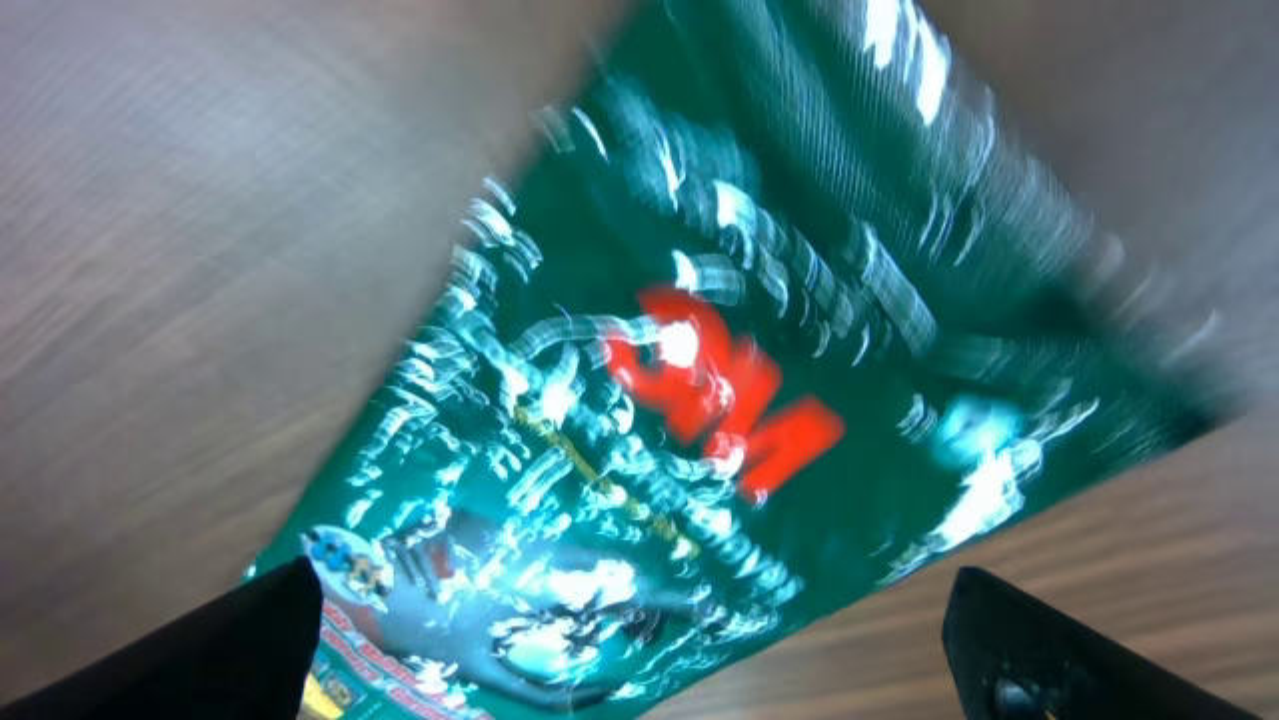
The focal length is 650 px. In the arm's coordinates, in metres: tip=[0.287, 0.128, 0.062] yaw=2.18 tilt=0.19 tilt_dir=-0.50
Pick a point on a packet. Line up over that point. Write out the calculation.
Packet: at (766, 369)
Where the gripper would land: (688, 352)
Error right in the picture ≈ 0.019 m
Error up in the picture ≈ -0.003 m
Picture right, in the arm's axes = (cos(yaw), sin(yaw)) = (cos(2.18), sin(2.18)) = (-0.572, 0.820)
Picture up, in the arm's axes = (-sin(yaw), cos(yaw)) = (-0.820, -0.572)
Move = error right × picture right + error up × picture up = 0.019 × (-0.572, 0.820) + (-0.003) × (-0.820, -0.572) = (-0.008, 0.017) m
New position = tip + move = (0.287, 0.128) + (-0.008, 0.017) = (0.279, 0.145) m
Length of the move = √((-0.008)² + 0.017²) = 0.019 m
Already lined up (within 0.02 m)? 0.019 < 0.02, so yes
